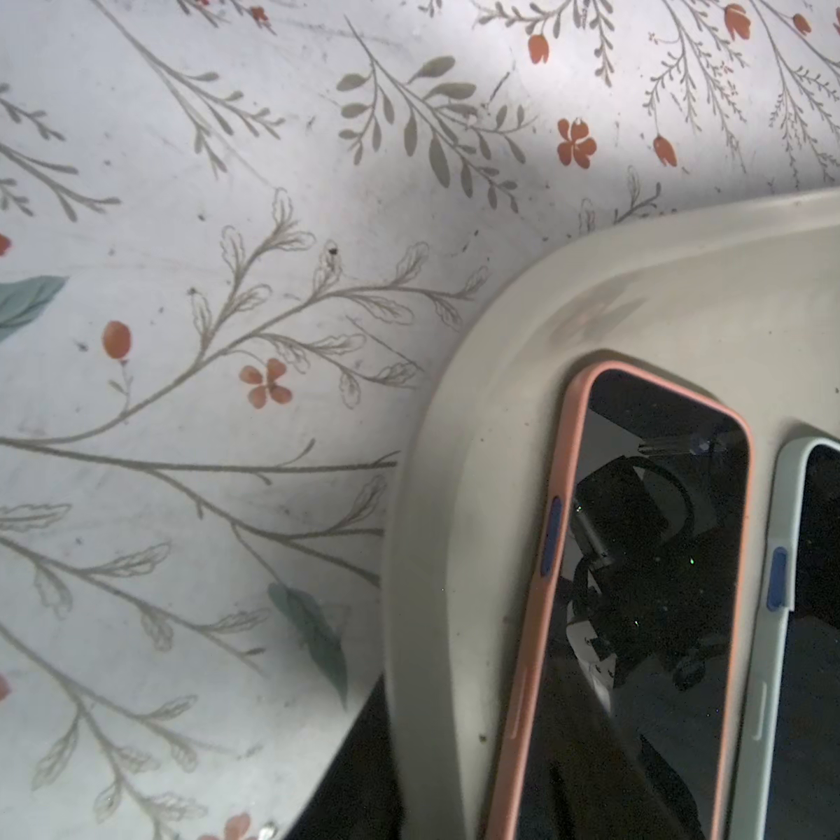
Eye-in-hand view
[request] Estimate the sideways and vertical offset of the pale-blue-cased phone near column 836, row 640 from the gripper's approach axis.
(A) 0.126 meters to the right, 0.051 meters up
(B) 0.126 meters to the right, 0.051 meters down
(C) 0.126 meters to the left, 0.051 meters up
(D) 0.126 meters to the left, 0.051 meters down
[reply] B
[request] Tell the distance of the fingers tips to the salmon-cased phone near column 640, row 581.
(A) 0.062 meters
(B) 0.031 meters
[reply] A
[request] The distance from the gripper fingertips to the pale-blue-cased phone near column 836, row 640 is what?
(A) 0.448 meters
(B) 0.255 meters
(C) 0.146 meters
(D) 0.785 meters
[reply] C
